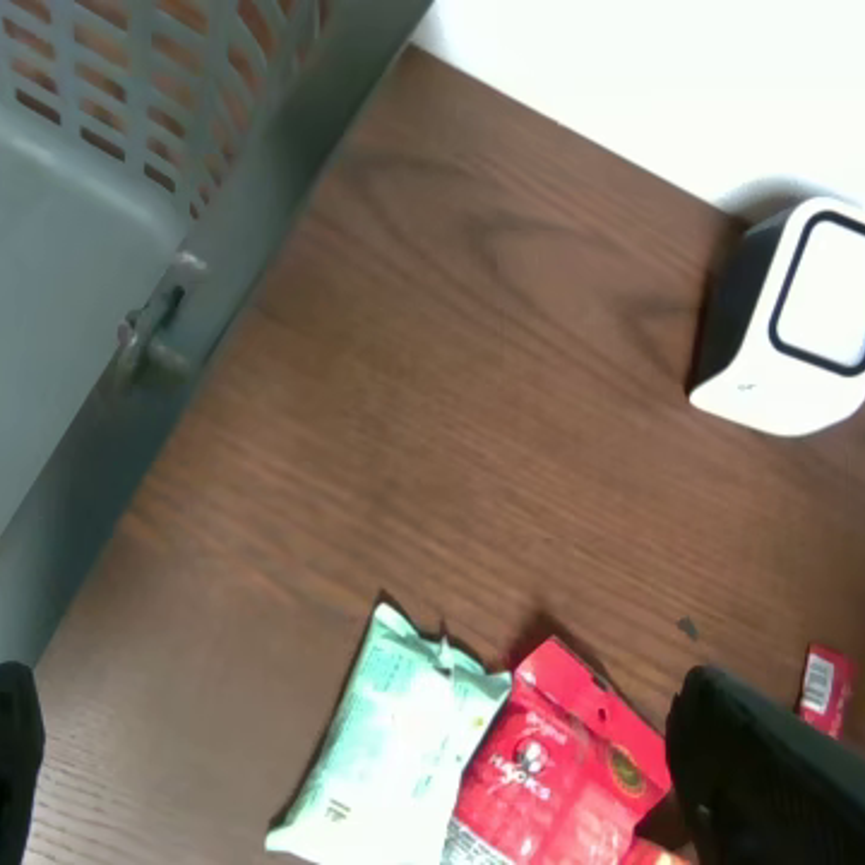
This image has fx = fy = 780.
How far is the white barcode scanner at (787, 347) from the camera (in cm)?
45.2
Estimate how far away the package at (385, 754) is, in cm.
38.7
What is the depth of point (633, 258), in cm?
50.9
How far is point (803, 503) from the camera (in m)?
0.506
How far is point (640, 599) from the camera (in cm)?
46.6
